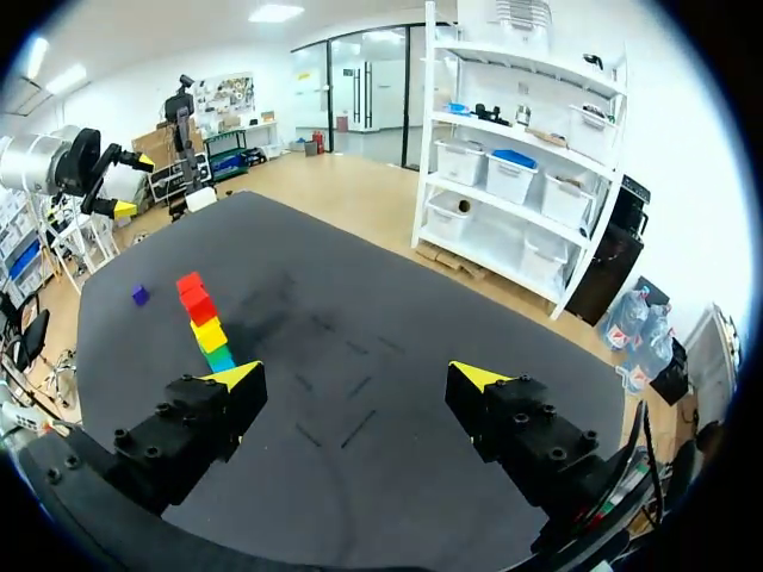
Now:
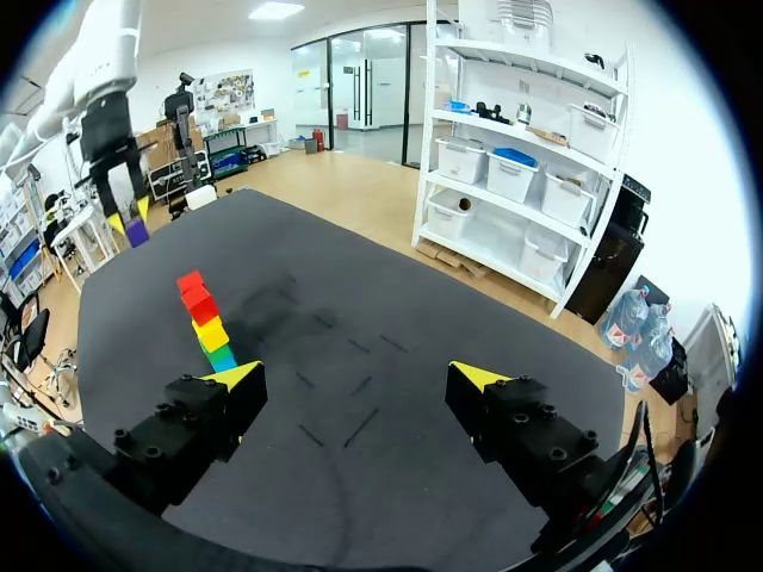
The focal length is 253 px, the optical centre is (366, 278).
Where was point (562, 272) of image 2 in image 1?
[561, 273]
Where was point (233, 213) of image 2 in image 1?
[232, 216]
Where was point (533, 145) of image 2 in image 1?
[532, 147]
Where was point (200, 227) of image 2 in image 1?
[200, 228]
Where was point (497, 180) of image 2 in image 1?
[497, 182]
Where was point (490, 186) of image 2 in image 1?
[489, 188]
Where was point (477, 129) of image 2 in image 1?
[476, 131]
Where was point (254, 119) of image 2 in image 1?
[254, 122]
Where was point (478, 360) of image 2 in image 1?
[478, 360]
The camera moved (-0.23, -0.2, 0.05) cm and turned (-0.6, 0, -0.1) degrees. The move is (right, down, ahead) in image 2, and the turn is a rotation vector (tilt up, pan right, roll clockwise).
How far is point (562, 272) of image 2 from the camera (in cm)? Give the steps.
Match in image 1: (561, 273)
Lens distortion: too large to triangulate
Estimated depth ~ 130.5 cm
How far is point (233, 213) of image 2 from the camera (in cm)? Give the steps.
Match in image 1: (232, 216)
Lens distortion: too large to triangulate
Estimated depth ~ 63.4 cm
